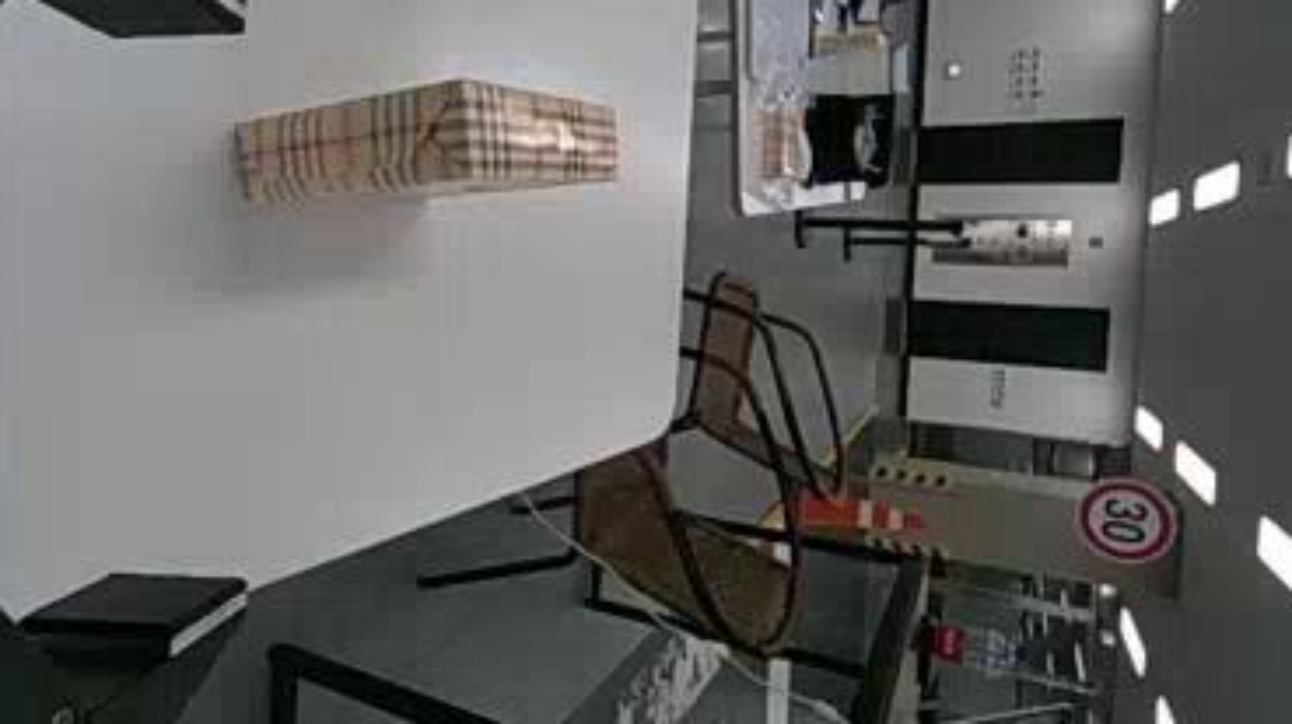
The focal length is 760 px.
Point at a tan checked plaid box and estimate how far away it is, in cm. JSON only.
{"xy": [460, 138], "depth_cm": 23.0}
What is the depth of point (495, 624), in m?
2.125
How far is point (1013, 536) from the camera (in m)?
6.899
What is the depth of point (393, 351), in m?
0.356
